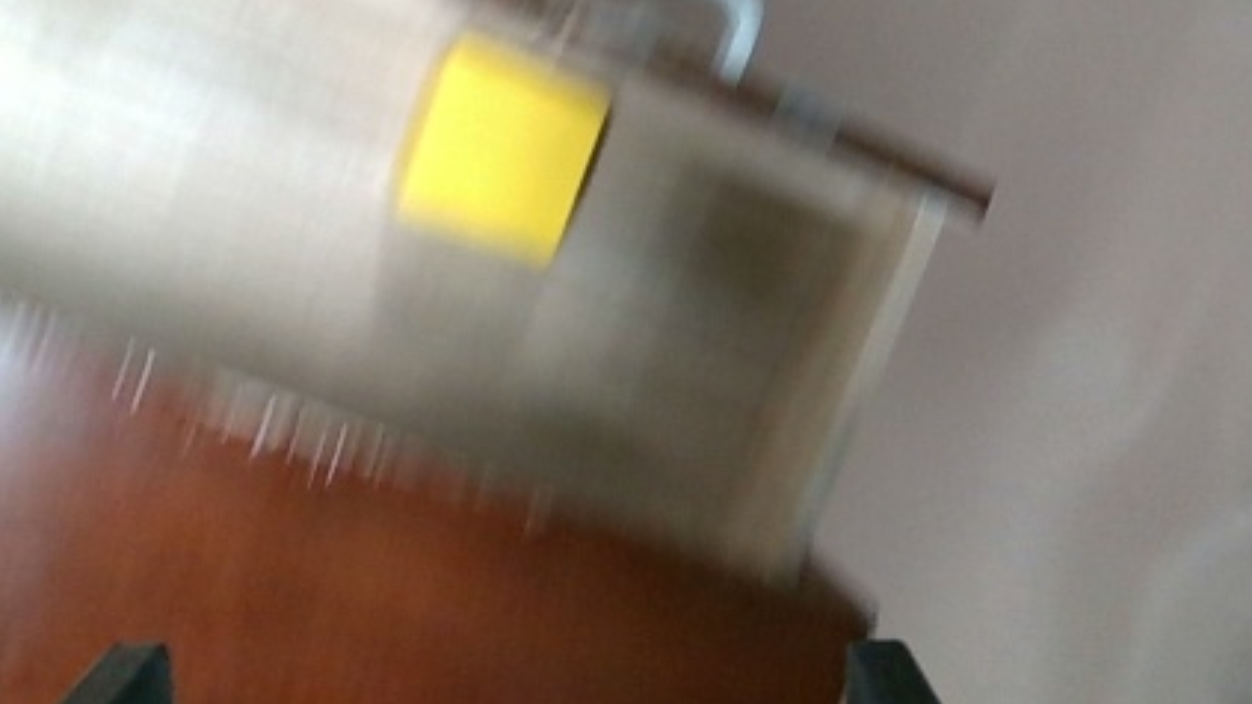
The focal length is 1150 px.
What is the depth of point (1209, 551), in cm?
62.9
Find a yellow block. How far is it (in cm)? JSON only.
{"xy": [498, 152], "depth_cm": 35.4}
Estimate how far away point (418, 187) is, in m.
0.355
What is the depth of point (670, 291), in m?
0.396
